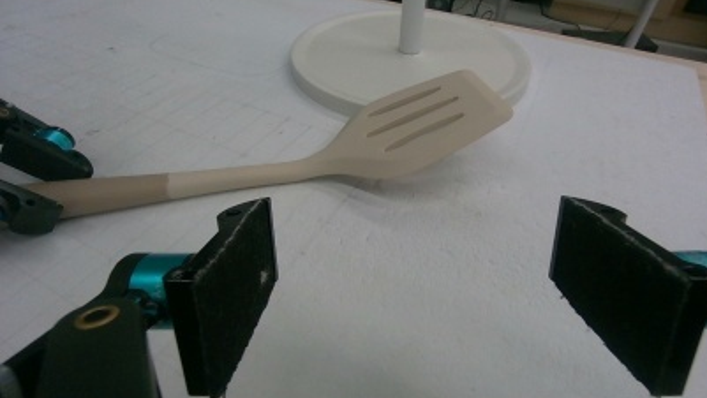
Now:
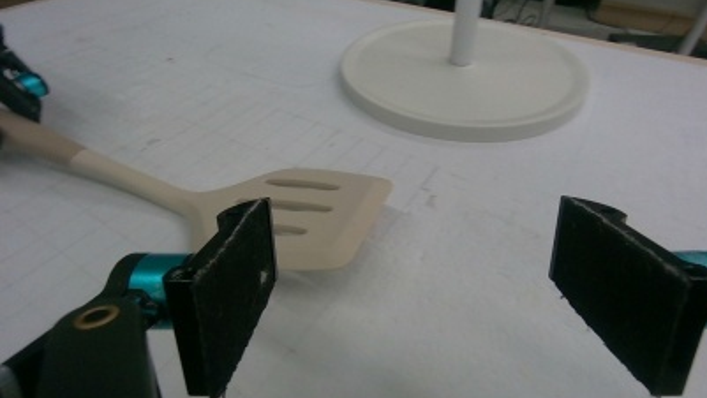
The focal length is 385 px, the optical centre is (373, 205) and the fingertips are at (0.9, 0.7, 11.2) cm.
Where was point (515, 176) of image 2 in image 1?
[459, 159]
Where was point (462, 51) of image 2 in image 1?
[410, 41]
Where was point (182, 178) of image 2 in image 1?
[124, 168]
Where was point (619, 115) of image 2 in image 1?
[558, 99]
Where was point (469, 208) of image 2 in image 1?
[415, 190]
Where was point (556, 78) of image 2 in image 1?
[500, 66]
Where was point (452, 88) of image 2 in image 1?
[401, 76]
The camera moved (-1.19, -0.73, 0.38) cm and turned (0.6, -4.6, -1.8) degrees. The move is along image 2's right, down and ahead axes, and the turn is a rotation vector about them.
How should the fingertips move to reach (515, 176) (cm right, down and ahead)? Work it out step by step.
Match in image 1: (459, 159)
Lens distortion: small
Corrected for the turn = (459, 159) rotated by (-0.6, 4.6, 1.8) degrees = (493, 165)
Shift in x = 493 - 515 = -22 px
Pixels from centre = 493 - 373 = 120 px
Depth = (focal length * move right - pixels from centre * move ahead) / shift = (385 * (-1.19) - 120 * 0.38) / (-22) = (-458.15 - 45.6) / (-22) = -503.75 / (-22) = 22.9 cm
Right of the camera = (x - centre x) * depth / focal length = (515 - 373) * 22.9 / 385 = 8.4 cm
Down from the camera = (y - centre y) * depth / focal length = (176 - 205) * 22.9 / 385 = -1.7 cm
From the fingertips = (right, down, depth) - fingertips = (8.4, -1.7, 22.9) - (0.9, 0.7, 11.2) = (7.5, -2.4, 11.7) cm
Would the fingertips close on that exact spot? no
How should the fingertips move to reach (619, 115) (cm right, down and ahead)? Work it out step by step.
Match in image 1: (558, 99)
Lens distortion: small
Corrected for the turn = (558, 99) rotated by (-0.6, 4.6, 1.8) degrees = (600, 105)
Shift in x = 600 - 619 = -19 px
Pixels from centre = 600 - 373 = 227 px
Depth = (focal length * move right - pixels from centre * move ahead) / shift = (385 * (-1.19) - 227 * 0.38) / (-19) = (-458.15 - 86.26) / (-19) = -544.41 / (-19) = 28.7 cm
Right of the camera: about 18.6 cm
Down from the camera: about -6.8 cm
From the fingertips = (right, down, depth) - fingertips = (18.6, -6.8, 28.7) - (0.9, 0.7, 11.2) = (17.7, -7.5, 17.5) cm
Would the fingertips close on that exact spot? no
